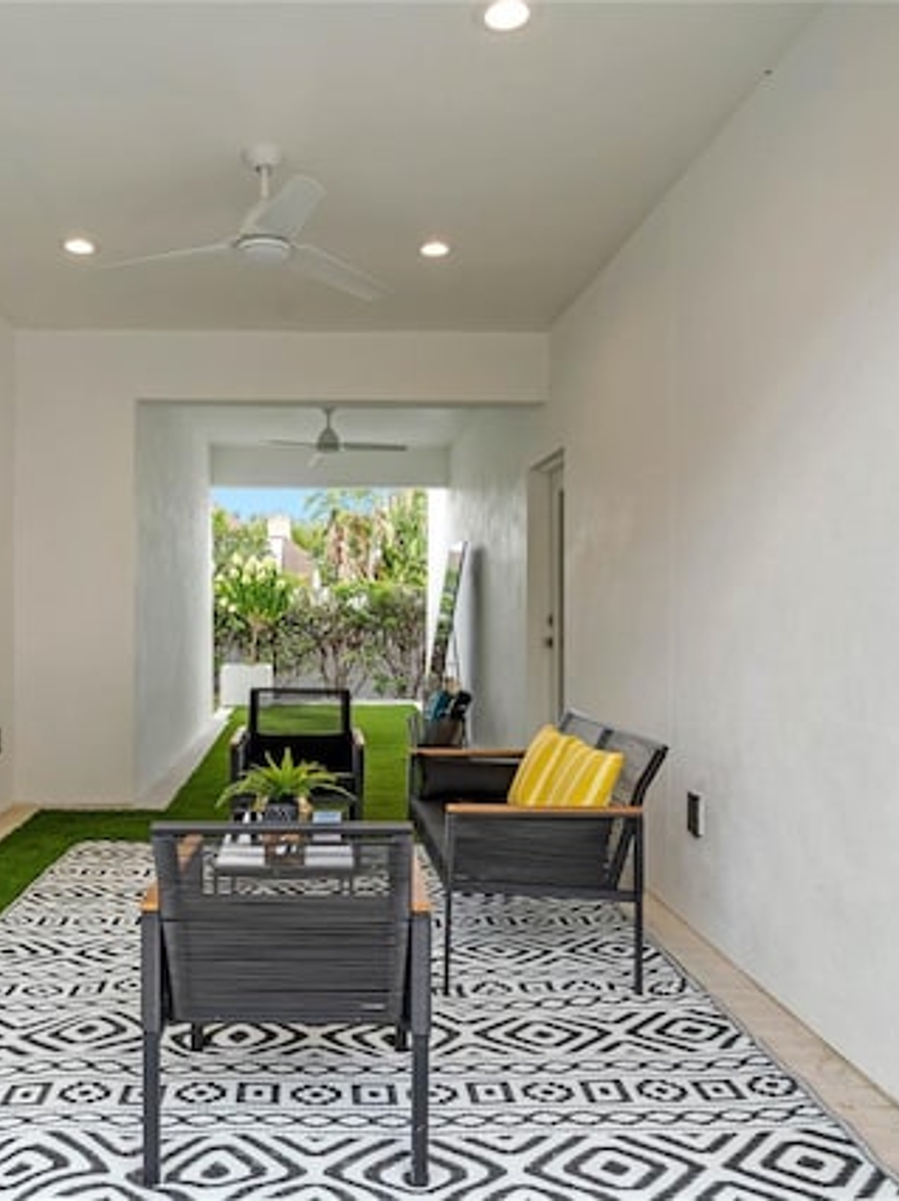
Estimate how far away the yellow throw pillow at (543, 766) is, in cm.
377.4
